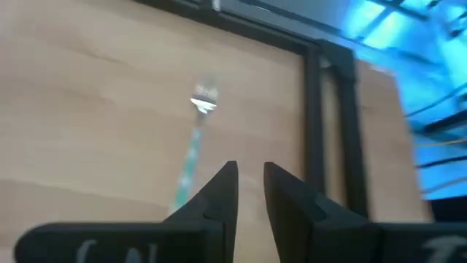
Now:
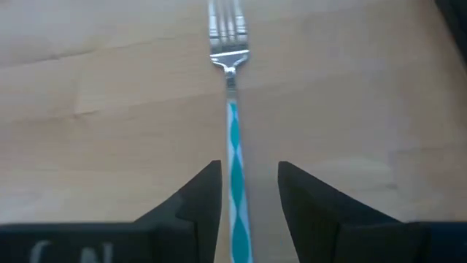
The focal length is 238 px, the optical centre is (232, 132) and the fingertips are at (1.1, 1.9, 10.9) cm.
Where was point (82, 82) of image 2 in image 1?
[110, 79]
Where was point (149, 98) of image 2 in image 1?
[148, 107]
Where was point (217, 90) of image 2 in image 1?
[190, 117]
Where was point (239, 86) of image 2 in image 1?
[206, 122]
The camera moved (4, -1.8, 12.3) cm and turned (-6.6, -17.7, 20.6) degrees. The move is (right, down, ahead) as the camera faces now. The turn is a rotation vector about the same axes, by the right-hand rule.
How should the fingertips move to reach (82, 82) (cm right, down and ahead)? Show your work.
Same point in image 1: (110, 79)
Lens distortion: small
Corrected for the turn = (110, 79) rotated by (6.6, 17.7, -20.6) degrees = (175, 88)
Disparity in x = 175 − 82 = 93 px
Pixels from centre = 175 − 232 = -57 px
Depth = (focal length × move right − pixels from centre × move ahead) ÷ disparity = (238 × 4 − (-57) × 12.3) ÷ 93 = (952 − (-701.1)) ÷ 93 = 1653.1 ÷ 93 = 17.8 cm
Right of the camera ≈ -11.4 cm
Down from the camera ≈ -3.8 cm
Offset = (right, down, depth) − fingertips = (-11.4, -3.8, 17.8) − (1.1, 1.9, 10.9) = (-12.5, -5.7, 6.9) cm
Would the fingertips close on that exact spot? no
